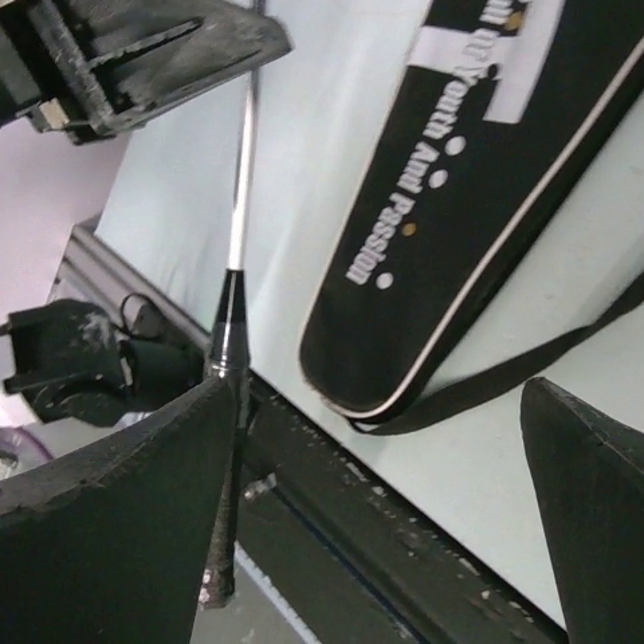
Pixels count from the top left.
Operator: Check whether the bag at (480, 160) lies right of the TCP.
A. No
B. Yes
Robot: B
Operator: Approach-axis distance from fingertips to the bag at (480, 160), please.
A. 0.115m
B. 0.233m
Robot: B
